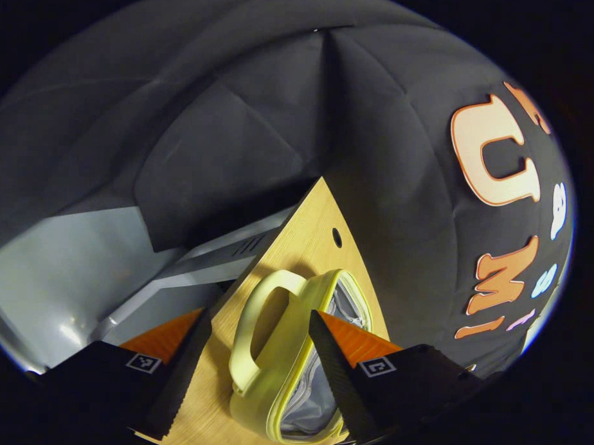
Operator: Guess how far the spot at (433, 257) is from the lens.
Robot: 0.599 m
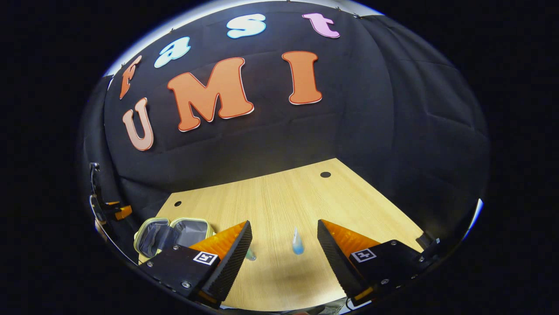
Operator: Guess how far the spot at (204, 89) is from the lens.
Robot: 0.451 m
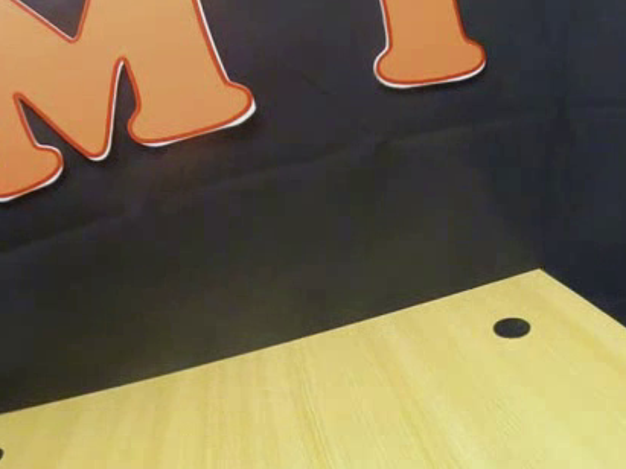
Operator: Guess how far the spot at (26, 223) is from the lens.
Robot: 0.561 m
